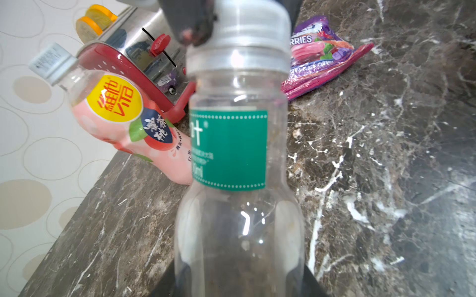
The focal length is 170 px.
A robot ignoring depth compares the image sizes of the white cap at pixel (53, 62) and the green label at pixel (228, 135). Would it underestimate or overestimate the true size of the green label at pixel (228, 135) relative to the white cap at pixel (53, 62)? overestimate
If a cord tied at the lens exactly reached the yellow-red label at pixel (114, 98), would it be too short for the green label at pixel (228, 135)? no
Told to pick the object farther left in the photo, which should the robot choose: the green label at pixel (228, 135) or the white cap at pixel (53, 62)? the white cap
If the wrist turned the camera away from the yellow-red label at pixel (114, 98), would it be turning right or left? right
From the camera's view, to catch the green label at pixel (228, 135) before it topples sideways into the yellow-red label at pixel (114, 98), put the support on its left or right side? left
